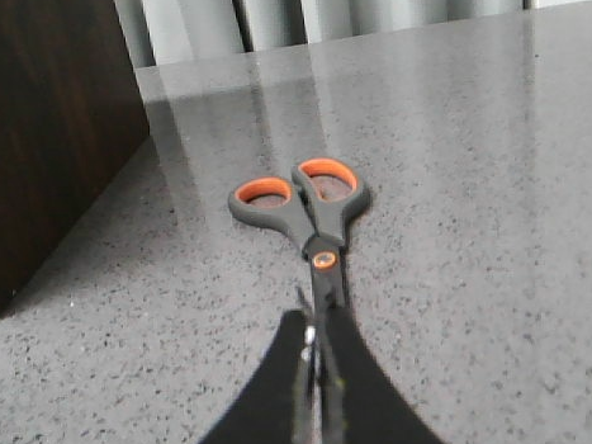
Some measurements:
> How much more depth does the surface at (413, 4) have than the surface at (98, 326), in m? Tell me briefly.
About 0.414 m further away.
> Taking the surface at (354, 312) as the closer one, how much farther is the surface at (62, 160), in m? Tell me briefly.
0.107 m more distance.
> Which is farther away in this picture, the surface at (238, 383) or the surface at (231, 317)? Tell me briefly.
The surface at (231, 317) is deeper.
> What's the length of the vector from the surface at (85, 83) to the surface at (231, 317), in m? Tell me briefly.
About 0.216 m apart.
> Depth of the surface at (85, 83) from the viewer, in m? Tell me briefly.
The depth is 0.408 m.
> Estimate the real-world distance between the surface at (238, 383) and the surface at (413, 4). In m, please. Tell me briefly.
It's about 0.580 m.
